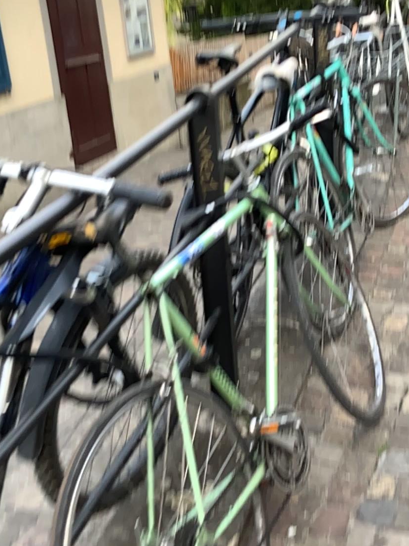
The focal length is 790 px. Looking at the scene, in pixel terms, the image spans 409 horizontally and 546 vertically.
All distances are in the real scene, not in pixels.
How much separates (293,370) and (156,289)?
3.12ft

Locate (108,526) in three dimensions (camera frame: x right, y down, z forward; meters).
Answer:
(-0.25, 0.66, 2.10)

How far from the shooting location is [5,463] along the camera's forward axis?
56.8 inches

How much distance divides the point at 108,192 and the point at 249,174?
920 millimetres

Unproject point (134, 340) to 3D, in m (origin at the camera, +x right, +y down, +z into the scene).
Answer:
(-0.16, 0.16, 1.87)

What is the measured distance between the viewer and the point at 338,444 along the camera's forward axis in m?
2.32

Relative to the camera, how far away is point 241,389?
2.33 m

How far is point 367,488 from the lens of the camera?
6.95 feet

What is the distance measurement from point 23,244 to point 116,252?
19 centimetres

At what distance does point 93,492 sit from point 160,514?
19 centimetres

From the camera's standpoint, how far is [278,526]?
200 cm

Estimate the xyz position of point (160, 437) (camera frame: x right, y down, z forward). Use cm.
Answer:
(-11, 41, 198)

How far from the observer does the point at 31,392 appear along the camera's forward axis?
1579 millimetres

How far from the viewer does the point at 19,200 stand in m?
1.49

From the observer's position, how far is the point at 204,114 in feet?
6.80

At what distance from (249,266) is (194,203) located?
364mm

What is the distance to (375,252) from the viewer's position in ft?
11.2
